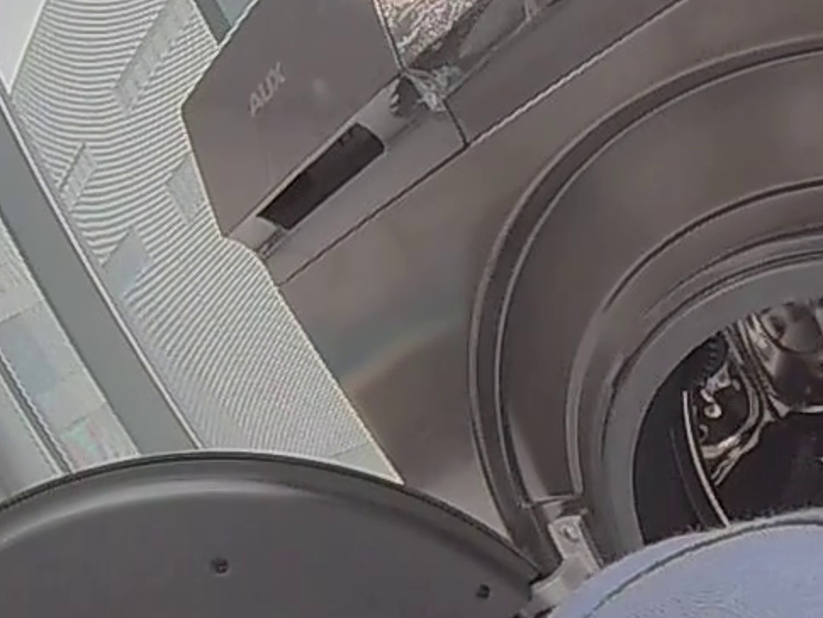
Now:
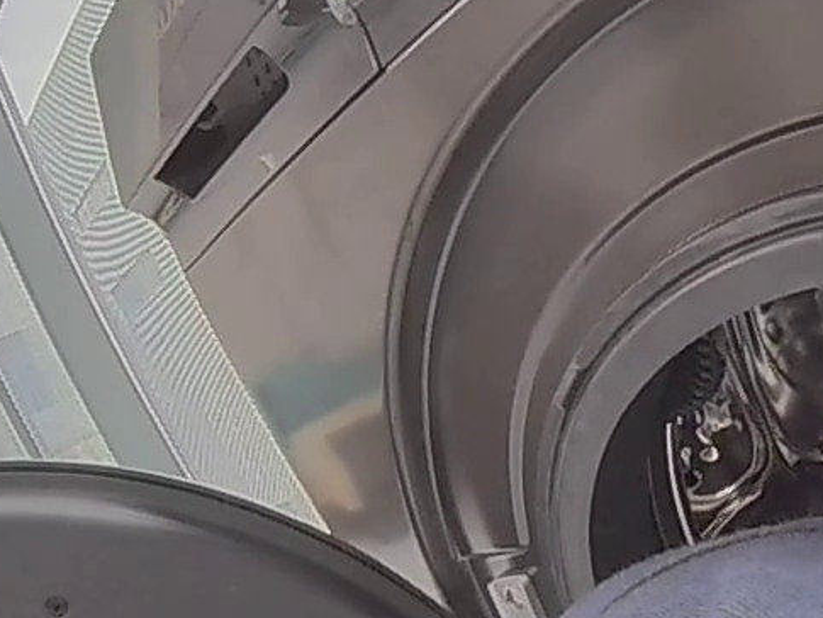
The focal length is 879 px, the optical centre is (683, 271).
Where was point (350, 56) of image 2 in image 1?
[440, 135]
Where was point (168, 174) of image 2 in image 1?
[270, 211]
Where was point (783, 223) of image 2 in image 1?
[770, 259]
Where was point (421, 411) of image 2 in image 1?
[493, 394]
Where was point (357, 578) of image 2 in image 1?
[449, 526]
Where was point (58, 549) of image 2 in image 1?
[218, 520]
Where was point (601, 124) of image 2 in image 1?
[638, 188]
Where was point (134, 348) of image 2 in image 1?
[146, 333]
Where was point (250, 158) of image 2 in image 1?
[346, 202]
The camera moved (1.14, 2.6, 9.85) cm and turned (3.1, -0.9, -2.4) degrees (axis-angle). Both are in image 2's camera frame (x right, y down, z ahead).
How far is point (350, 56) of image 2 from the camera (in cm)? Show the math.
In image 1: (440, 135)
Lens distortion: too large to triangulate
Depth by eye ≈ 26.4 cm
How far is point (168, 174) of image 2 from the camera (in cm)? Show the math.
In image 1: (270, 211)
Lens distortion: too large to triangulate
Depth by eye ≈ 34.7 cm
